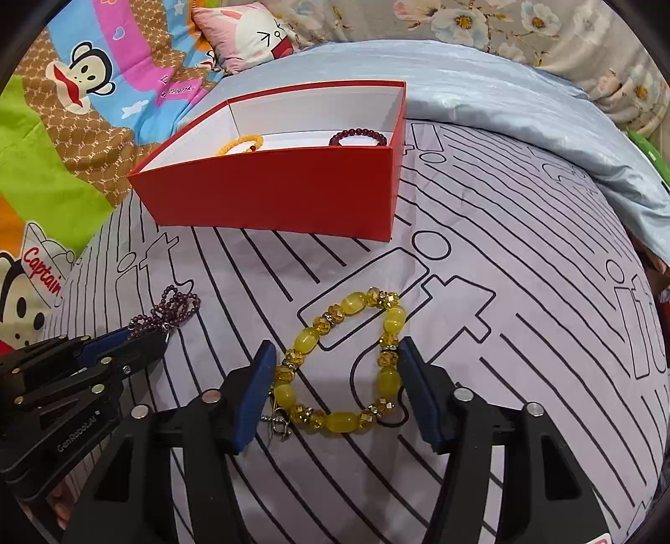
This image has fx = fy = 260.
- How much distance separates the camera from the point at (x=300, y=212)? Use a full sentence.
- The picture puts the point at (x=300, y=212) at a depth of 0.159 meters.
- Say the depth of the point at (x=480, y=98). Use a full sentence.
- The estimated depth of the point at (x=480, y=98) from the camera is 0.252 meters.
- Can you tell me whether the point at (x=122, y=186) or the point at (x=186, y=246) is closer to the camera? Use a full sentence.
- In the comparison between the point at (x=122, y=186) and the point at (x=186, y=246), the closer to the camera is the point at (x=186, y=246).
